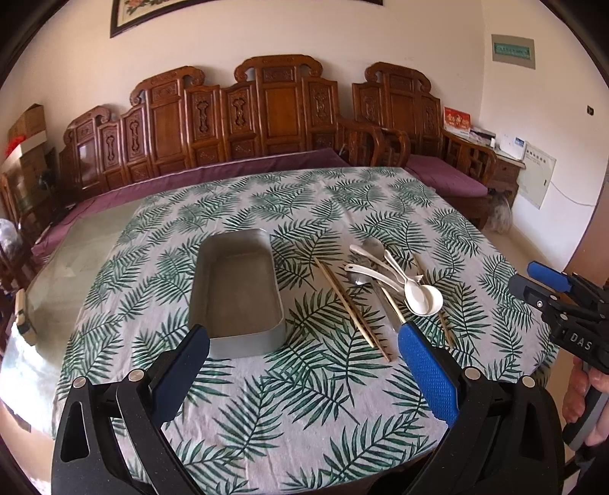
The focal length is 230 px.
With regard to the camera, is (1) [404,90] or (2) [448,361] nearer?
(2) [448,361]

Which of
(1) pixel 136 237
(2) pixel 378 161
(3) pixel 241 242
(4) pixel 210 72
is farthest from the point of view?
(4) pixel 210 72

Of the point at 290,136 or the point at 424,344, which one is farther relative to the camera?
the point at 290,136

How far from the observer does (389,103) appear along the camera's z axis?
1206 millimetres

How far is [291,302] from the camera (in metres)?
0.347

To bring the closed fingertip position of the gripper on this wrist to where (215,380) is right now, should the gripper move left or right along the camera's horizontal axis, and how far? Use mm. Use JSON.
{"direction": "left", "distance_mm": 111}

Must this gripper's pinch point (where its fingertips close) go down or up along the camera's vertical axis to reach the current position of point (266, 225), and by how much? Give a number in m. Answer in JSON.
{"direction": "up", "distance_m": 0.108}

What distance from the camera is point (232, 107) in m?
1.107

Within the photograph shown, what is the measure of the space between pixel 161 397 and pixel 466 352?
361 millimetres

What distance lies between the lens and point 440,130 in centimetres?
130.3

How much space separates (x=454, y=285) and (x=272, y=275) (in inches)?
12.92

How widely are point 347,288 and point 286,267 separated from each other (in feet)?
0.366

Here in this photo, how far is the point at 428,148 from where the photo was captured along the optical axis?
4.473 ft

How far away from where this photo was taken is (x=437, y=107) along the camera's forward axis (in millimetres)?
1225

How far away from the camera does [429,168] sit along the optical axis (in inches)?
42.33

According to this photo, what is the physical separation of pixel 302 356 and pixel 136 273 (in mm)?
373

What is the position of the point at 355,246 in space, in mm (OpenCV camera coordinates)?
(94, -23, 426)

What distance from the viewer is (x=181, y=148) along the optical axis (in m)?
1.153

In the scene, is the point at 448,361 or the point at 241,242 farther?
the point at 241,242

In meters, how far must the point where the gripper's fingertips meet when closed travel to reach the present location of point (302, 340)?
0.184

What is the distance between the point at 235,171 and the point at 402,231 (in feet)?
2.937

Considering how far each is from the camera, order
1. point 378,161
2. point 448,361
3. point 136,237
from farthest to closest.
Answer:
1. point 378,161
2. point 136,237
3. point 448,361

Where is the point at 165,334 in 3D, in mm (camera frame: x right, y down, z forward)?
(-210, 113, 297)

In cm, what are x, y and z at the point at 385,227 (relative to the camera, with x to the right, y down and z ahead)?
(18.0, -7.1, 49.6)

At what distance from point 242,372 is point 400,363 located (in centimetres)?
20.3

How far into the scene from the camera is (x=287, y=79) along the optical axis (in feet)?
3.508

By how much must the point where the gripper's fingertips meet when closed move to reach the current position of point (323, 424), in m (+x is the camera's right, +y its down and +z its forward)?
(0.021, 0.148, 0.082)
